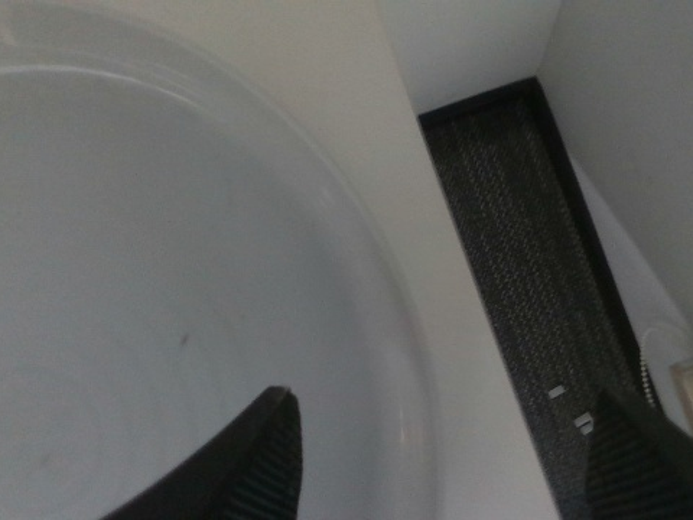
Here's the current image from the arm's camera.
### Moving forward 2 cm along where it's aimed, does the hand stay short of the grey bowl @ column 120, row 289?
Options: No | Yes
Yes

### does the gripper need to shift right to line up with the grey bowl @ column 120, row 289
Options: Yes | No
No

